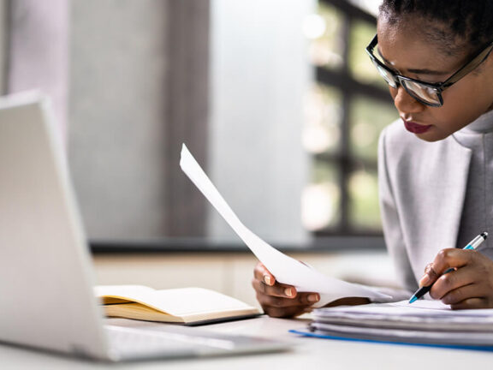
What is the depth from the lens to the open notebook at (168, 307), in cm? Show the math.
Opposite edges: (102, 303), (257, 308)
True span parallel to the image plane ≈ 26.1 cm
Span in the image = √((257 − 102)² + (308 − 303)²) = 155 px
Focal length ≈ 630 px
Depth = focal length × true span / span in the image = 630 × 26.1 / 155 = 106.1 cm
